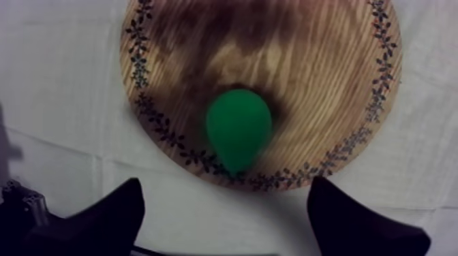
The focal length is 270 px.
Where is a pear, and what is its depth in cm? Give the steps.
Pixel: (238, 128)
Opposite edges: (220, 95), (258, 156)
Span in pixels = sqrt((258 - 220)^2 + (156 - 95)^2) = 72 px
Physical span: about 6.6 cm
Depth = focal length * physical span / span in pixels = 270 * 6.6 / 72 = 24.8 cm
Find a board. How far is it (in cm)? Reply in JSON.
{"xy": [314, 74], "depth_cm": 26.0}
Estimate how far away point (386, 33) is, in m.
0.236
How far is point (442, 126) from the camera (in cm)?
26.6
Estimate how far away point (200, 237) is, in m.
0.319
